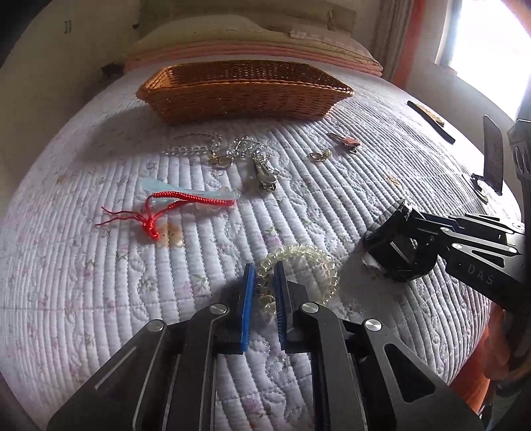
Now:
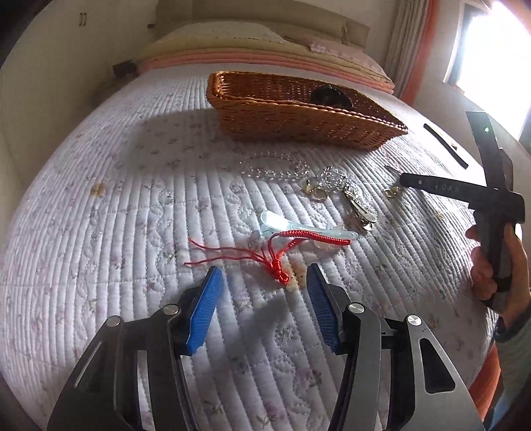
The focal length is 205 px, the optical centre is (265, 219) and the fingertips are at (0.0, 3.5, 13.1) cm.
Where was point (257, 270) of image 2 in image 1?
[139, 229]
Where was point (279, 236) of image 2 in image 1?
[153, 198]
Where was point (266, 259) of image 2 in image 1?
[144, 219]
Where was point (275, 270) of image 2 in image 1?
[147, 227]
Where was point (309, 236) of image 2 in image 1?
[179, 196]
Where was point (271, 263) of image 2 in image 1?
[146, 221]
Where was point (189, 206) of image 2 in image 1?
[113, 183]
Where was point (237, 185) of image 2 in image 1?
[153, 162]
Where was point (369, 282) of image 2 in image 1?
[250, 247]
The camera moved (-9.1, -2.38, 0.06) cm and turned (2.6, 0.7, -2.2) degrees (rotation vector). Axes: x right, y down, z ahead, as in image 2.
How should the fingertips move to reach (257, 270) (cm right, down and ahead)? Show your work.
Match in image 1: (139, 229)
Lens distortion: too large to triangulate
Depth by eye ≈ 13.2 cm
Right of the camera = (x - centre x) · depth / focal length = (257 - 265) · 13.2 / 205 = -0.5 cm
Down from the camera = (y - centre y) · depth / focal length = (270 - 219) · 13.2 / 205 = 3.3 cm
From the fingertips = (right, down, depth) - fingertips = (-0.5, 3.3, 13.2) - (0.0, 3.5, 13.1) = (-0.5, -0.2, 0.1) cm
Between the fingers? yes
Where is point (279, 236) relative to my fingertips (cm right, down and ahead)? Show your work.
Match in image 1: (153, 198)
Lens distortion: too large to triangulate
Depth by eye ≈ 13.9 cm
Right of the camera = (x - centre x) · depth / focal length = (279 - 265) · 13.9 / 205 = 0.9 cm
Down from the camera = (y - centre y) · depth / focal length = (236 - 219) · 13.9 / 205 = 1.2 cm
From the fingertips = (right, down, depth) - fingertips = (0.9, 1.2, 13.9) - (0.0, 3.5, 13.1) = (0.9, -2.3, 0.8) cm
Between the fingers? no
